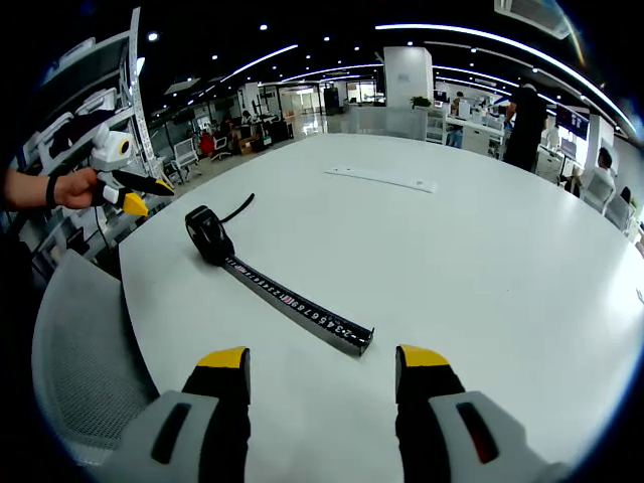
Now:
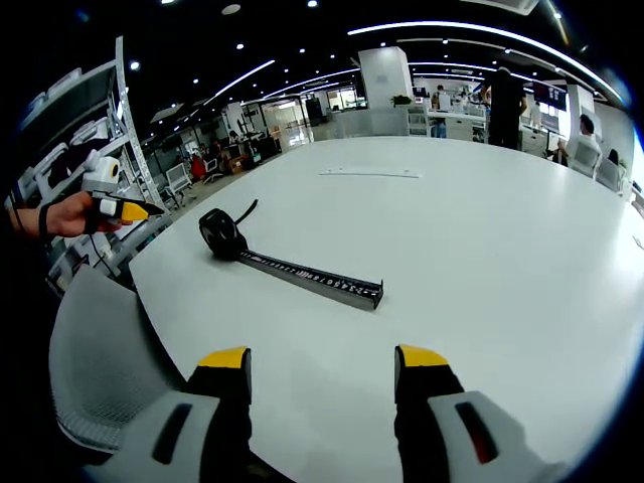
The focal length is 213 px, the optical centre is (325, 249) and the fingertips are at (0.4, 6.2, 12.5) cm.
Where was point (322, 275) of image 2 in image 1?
[308, 305]
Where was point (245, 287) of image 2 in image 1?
[225, 298]
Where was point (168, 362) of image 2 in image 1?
[142, 368]
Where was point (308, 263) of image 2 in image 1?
[296, 285]
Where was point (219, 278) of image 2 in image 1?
[201, 282]
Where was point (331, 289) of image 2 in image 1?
[315, 325]
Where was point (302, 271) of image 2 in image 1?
[287, 295]
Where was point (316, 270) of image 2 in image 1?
[302, 297]
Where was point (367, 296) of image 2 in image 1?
[353, 342]
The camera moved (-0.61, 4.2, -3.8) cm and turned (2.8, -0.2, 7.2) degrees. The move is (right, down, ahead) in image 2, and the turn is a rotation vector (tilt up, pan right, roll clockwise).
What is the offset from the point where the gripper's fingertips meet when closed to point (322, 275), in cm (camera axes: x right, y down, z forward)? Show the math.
In image 1: (308, 305)
Lens distortion: small
Without the rotation = (308, 305) rotated by (-2.8, 0.2, -7.2) degrees = (316, 318)
Disparity in y = 318 - 275 = 43 px
Pixels from centre = 318 - 249 = 69 px
Depth = (focal length × move down - pixels from centre × move ahead) / disparity = (213 × 4.2 - 69 × (-3.8)) / 43 = (894.6 - (-262.2)) / 43 = 1156.8 / 43 = 26.9 cm
Right of the camera = (x - centre x) × depth / focal length = (322 - 325) × 26.9 / 213 = -0.4 cm
Down from the camera = (y - centre y) × depth / focal length = (275 - 249) × 26.9 / 213 = 3.3 cm
From the fingertips = (right, down, depth) - fingertips = (-0.4, 3.3, 26.9) - (0.4, 6.2, 12.5) = (-0.8, -2.9, 14.4) cm
Would the fingertips close on that exact spot? no
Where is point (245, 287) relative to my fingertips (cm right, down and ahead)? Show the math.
In image 1: (225, 298)
Lens distortion: too large to triangulate
Estimated depth ≈ 29.1 cm
Right of the camera ≈ -11.7 cm
Down from the camera ≈ 5.5 cm
From the fingertips = (right, down, depth) - fingertips = (-11.7, 5.5, 29.1) - (0.4, 6.2, 12.5) = (-12.1, -0.7, 16.6) cm
Would the fingertips close on that exact spot? no
